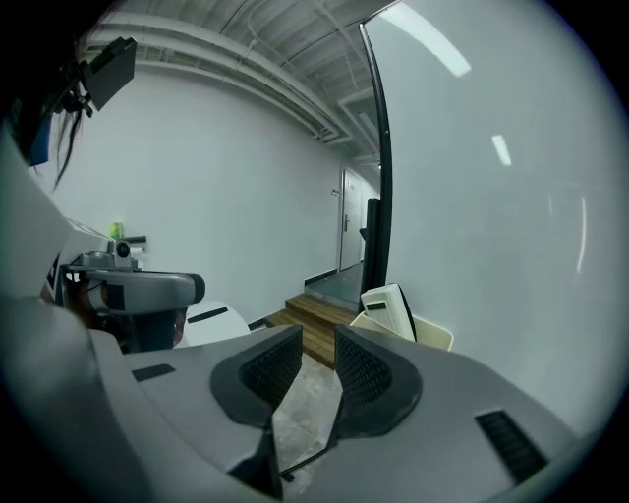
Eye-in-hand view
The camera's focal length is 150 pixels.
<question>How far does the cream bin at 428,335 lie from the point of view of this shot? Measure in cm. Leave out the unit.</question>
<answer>14.6</answer>
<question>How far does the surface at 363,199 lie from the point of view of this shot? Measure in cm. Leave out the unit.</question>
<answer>340.2</answer>
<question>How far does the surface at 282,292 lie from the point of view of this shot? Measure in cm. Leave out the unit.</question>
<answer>180.1</answer>
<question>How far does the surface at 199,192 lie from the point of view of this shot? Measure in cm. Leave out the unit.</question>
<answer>100.1</answer>
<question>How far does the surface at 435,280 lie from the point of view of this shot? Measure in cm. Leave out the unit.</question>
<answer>15.5</answer>
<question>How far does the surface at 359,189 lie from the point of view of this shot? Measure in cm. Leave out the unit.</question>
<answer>319.9</answer>
